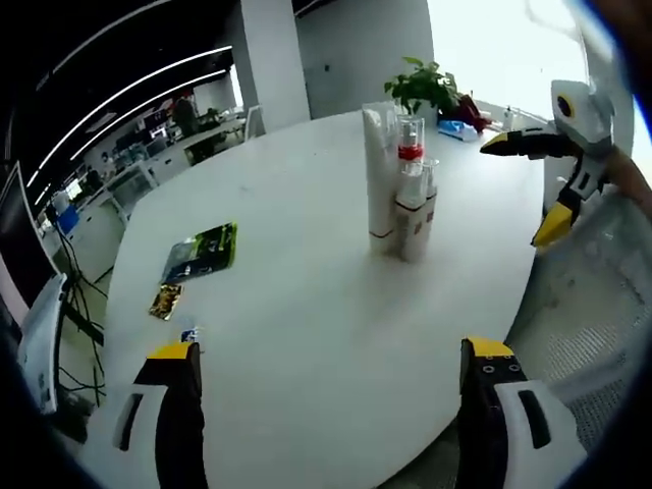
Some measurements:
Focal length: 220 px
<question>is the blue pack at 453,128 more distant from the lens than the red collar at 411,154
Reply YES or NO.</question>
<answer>YES</answer>
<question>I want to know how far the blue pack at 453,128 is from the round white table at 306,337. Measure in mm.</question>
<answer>869 mm</answer>
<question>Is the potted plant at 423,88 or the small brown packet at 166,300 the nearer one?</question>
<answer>the small brown packet</answer>
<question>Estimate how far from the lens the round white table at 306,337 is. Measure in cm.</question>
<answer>21.1 cm</answer>
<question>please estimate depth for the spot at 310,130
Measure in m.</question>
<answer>0.889 m</answer>
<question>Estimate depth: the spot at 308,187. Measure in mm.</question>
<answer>450 mm</answer>
